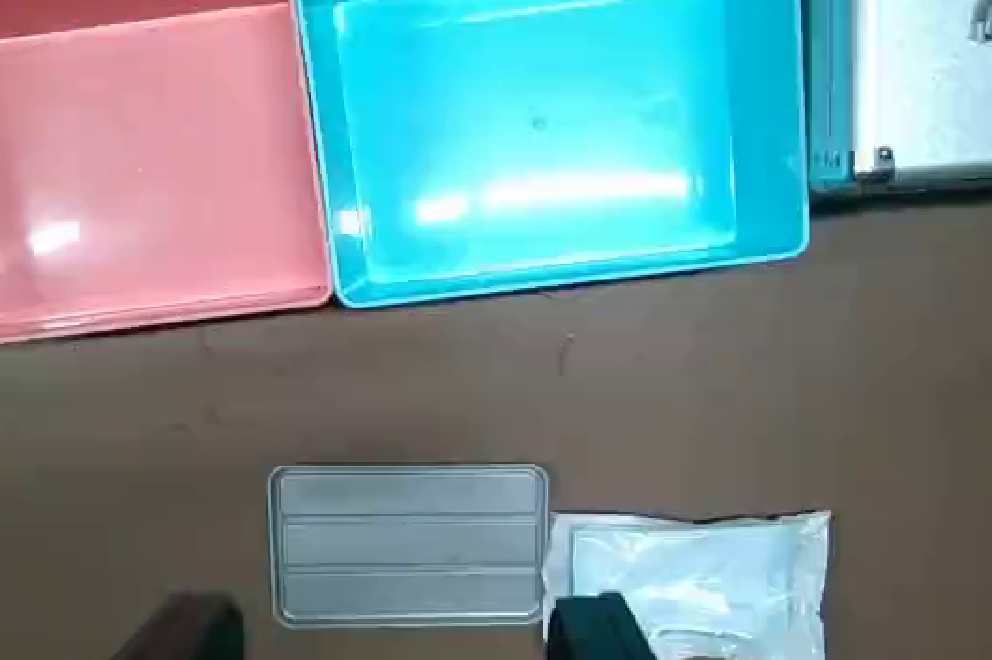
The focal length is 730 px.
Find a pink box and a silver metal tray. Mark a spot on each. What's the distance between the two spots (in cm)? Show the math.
Pink box: at (77, 141), depth ≈ 57.0 cm
Silver metal tray: at (377, 545), depth ≈ 62.1 cm
Gap in the image plane ≈ 40.5 cm
Depth gap = 62.1 − 57.0 = 5.1 cm
Distance = √(gap in the image plane² + depth gap²) = √(40.5² + 5.1²) = 40.8 cm
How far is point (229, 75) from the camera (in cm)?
56.1
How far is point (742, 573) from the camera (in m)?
0.599
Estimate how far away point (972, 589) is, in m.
0.627
